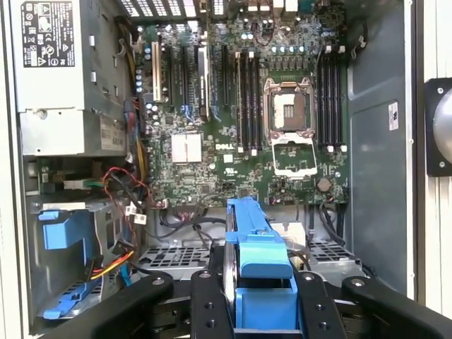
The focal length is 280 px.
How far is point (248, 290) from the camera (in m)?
0.099
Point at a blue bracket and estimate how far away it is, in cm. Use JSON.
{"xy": [65, 229], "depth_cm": 29.4}
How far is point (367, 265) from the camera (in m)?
0.394
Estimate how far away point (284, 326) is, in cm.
9.7
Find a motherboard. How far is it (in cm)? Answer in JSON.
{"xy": [242, 93], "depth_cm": 43.3}
